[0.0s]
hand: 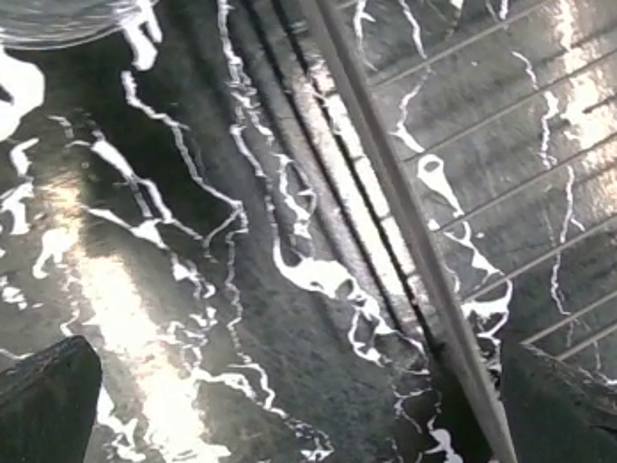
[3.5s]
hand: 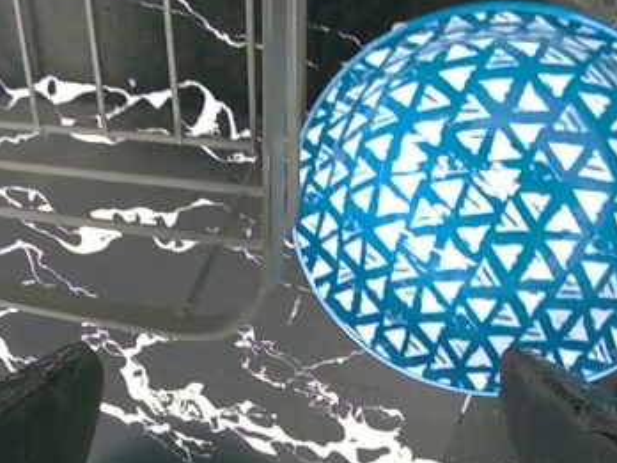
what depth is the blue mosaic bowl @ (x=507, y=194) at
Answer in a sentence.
The depth of the blue mosaic bowl @ (x=507, y=194) is 228 millimetres.
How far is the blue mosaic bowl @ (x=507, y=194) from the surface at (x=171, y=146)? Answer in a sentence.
The distance of the blue mosaic bowl @ (x=507, y=194) from the surface at (x=171, y=146) is about 133 millimetres.
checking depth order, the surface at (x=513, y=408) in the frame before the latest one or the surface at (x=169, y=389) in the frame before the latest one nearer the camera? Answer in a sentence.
Of the two, the surface at (x=513, y=408) in the frame before the latest one and the surface at (x=169, y=389) in the frame before the latest one, the one nearest the camera is the surface at (x=513, y=408) in the frame before the latest one.
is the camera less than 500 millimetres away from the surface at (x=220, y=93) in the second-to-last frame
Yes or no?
Yes.
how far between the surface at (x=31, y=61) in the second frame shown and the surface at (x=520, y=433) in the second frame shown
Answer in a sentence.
The distance separating the surface at (x=31, y=61) in the second frame shown and the surface at (x=520, y=433) in the second frame shown is roughly 240 millimetres.
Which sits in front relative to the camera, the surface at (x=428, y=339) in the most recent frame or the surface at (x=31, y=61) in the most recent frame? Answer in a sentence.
Of the surface at (x=428, y=339) in the most recent frame and the surface at (x=31, y=61) in the most recent frame, nearest the camera position is the surface at (x=428, y=339) in the most recent frame.
